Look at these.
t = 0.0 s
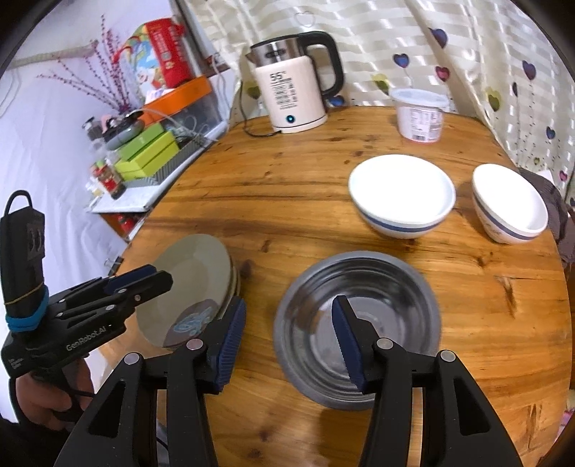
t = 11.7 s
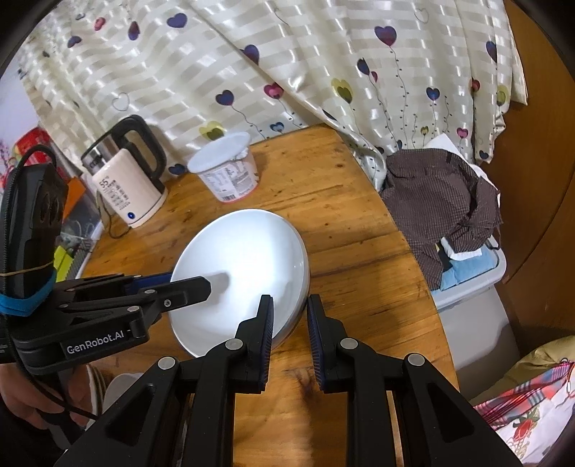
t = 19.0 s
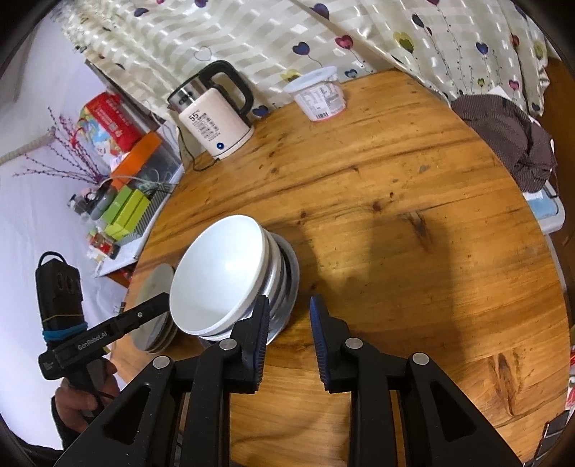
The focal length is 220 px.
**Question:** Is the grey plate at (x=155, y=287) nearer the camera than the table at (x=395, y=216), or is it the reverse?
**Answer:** table

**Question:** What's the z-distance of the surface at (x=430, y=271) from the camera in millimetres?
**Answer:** 153

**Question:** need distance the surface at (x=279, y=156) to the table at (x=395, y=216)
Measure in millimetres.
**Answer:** 262

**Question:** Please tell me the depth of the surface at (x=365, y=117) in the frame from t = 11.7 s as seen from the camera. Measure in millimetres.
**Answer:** 484

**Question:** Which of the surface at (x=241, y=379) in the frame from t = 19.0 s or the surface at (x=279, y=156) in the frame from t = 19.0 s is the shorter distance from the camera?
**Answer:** surface at (x=241, y=379) in the frame from t = 19.0 s

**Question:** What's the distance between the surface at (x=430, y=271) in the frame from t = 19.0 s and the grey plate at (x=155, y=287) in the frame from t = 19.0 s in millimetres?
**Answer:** 383

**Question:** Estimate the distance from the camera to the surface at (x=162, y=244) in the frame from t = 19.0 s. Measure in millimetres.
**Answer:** 466

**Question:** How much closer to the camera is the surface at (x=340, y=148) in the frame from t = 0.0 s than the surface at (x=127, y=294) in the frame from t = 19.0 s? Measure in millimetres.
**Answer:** 80

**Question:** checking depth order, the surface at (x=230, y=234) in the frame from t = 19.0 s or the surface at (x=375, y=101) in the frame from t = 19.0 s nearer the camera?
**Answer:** surface at (x=230, y=234) in the frame from t = 19.0 s

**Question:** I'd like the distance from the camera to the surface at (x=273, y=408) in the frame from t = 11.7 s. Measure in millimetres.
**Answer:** 161

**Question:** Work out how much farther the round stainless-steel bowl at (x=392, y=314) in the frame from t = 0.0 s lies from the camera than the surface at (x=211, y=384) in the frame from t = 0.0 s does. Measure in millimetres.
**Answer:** 109

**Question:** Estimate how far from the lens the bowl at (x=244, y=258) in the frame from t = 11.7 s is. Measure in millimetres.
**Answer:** 174

